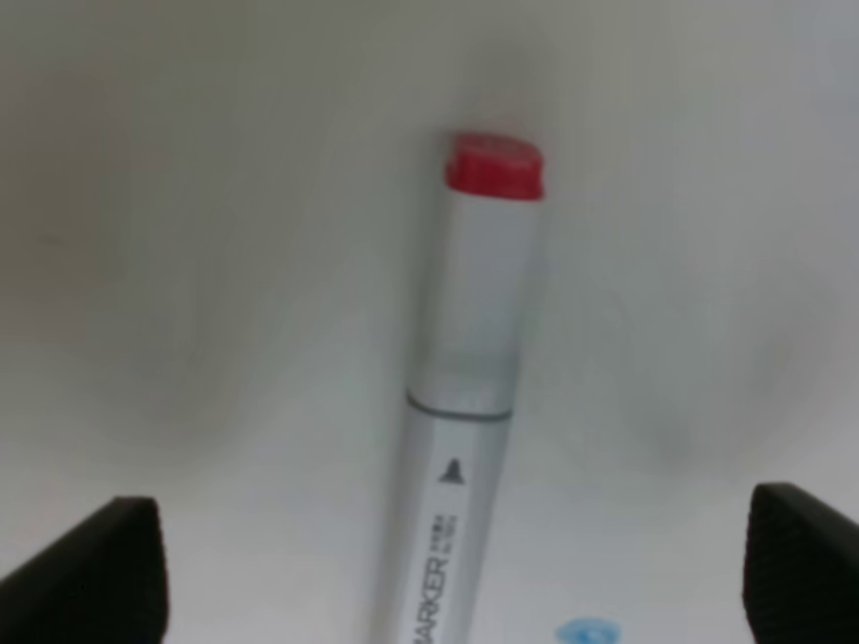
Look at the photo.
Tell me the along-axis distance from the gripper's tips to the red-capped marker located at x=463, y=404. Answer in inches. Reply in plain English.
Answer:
Roughly 0.6 in.
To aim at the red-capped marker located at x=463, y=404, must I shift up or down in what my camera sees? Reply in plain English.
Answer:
Up, in its own frame.
